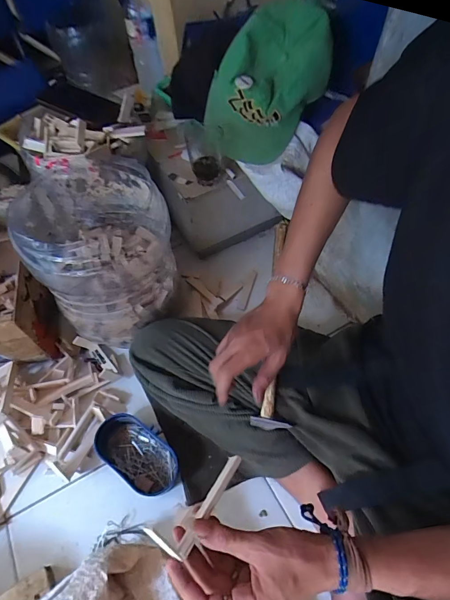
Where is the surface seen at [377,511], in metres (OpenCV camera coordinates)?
(0.185, 0.256, 0.425)

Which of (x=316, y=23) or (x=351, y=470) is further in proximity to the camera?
(x=316, y=23)

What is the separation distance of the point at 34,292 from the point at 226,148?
1.535 feet

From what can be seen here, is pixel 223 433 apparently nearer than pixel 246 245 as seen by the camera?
Yes

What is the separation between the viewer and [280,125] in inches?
26.52

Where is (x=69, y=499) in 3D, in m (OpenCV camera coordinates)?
(-0.257, 0.330, 0.569)

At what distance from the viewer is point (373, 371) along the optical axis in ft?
1.618

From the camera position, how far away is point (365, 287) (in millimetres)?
676

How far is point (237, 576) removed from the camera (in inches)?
13.29

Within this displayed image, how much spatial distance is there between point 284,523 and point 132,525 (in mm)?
243

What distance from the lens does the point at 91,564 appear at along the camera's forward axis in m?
0.401

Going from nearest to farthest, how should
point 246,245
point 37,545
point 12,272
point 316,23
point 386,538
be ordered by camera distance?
point 386,538, point 37,545, point 316,23, point 12,272, point 246,245

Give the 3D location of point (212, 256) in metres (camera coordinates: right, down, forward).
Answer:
(-0.032, -0.109, 0.885)

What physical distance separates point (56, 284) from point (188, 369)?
0.245 metres

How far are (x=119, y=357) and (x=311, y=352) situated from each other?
0.385 m

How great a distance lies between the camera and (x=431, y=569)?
1.018 ft

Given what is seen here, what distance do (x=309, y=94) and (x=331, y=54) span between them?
0.256ft

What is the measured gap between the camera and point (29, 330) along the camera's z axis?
23.97 inches

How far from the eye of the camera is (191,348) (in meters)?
0.582

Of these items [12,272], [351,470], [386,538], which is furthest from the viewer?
[12,272]

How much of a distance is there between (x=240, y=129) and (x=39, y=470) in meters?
0.702

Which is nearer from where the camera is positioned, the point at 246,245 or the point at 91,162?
the point at 91,162

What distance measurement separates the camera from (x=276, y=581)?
30.3cm
